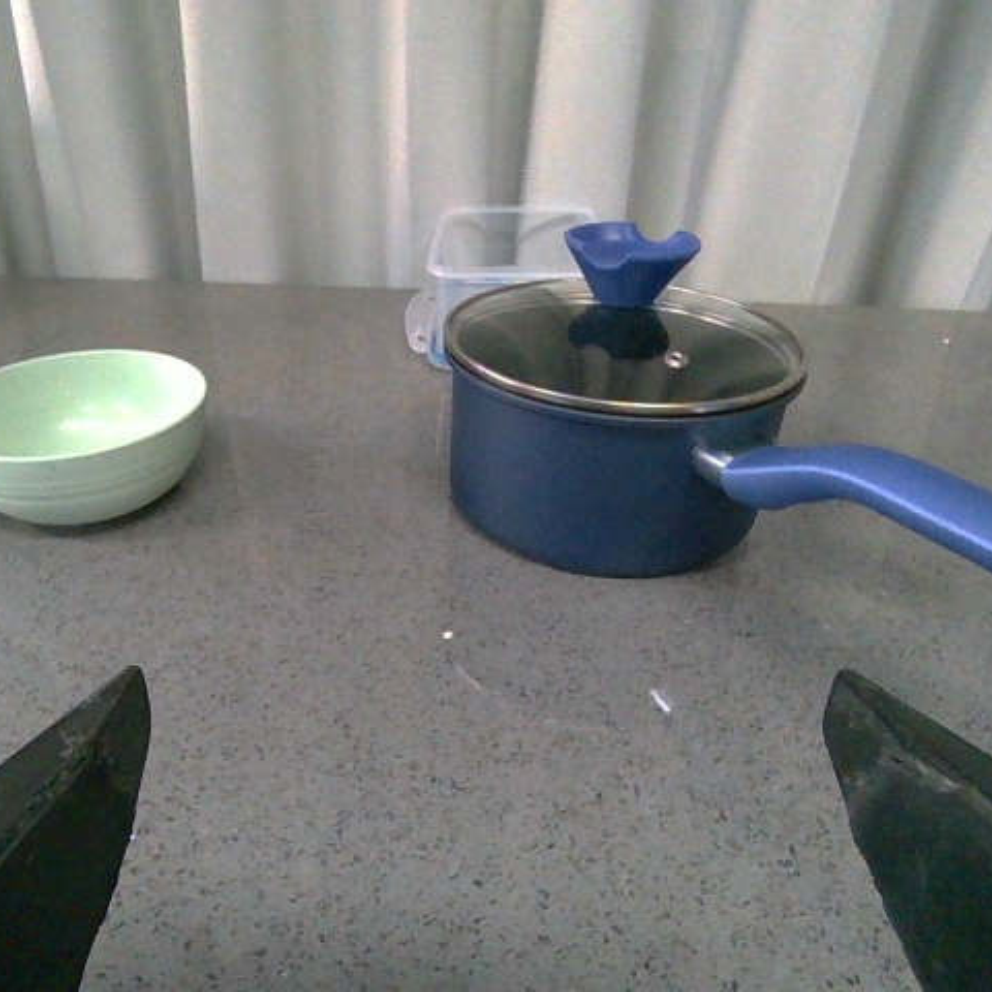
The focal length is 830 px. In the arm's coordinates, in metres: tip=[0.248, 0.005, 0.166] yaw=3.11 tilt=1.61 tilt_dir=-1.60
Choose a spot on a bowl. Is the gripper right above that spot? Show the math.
Bowl: at (52, 466)
Where the gripper would land: below the picture
Gap right in the picture ≈ -0.166 m
Gap up in the picture ≈ 0.248 m
Picture right, in the arm's axes = (cos(yaw), sin(yaw)) = (cos(3.11), sin(3.11)) = (-1.000, 0.032)
Picture up, in the arm's axes = (-sin(yaw), cos(yaw)) = (-0.032, -1.000)
Move = gap right × picture right + gap up × picture up = -0.166 × (-1.000, 0.032) + 0.248 × (-0.032, -1.000) = (0.158, -0.253) m
Target = tip + move = (0.248, 0.005) + (0.158, -0.253) = (0.406, -0.248) m
Length of the move = √(0.158² + (-0.253)²) = 0.298 m
Lined up (within 0.02 m)? 0.298 ≥ 0.02, so no
